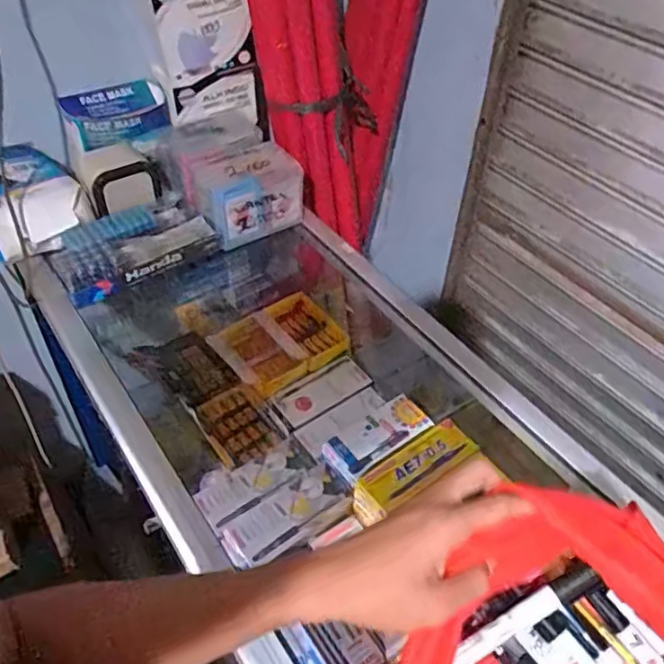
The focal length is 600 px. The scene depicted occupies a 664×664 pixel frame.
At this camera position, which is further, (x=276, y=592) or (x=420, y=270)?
(x=420, y=270)

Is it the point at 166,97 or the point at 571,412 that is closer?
the point at 166,97

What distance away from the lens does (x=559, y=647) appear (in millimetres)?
411

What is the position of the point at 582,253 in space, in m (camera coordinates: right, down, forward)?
(0.394, -0.123, 0.935)

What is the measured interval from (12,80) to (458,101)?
799 millimetres

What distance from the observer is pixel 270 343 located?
0.91 m

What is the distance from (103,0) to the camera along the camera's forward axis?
766 millimetres

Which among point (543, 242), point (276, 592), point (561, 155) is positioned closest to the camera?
point (276, 592)

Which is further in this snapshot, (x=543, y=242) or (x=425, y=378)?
(x=543, y=242)

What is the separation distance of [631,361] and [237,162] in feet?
2.27

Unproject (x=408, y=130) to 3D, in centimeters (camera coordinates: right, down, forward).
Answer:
(16.0, -42.1, 124.8)

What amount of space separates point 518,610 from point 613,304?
664mm

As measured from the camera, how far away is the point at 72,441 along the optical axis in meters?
1.17

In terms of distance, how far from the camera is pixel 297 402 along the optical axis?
34.05 inches

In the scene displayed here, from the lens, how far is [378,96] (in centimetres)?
100.9

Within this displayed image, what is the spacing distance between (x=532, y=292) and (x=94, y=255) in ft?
2.42

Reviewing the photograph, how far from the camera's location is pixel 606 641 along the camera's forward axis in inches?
16.32

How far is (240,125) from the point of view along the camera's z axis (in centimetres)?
83.9

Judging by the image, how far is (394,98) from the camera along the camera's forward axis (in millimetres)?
1020

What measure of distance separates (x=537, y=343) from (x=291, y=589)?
0.85 m

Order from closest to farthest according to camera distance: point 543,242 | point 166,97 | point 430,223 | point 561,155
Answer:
1. point 166,97
2. point 561,155
3. point 543,242
4. point 430,223

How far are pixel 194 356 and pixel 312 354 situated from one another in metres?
0.19

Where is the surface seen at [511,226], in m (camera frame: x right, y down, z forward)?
(0.303, -0.177, 1.003)
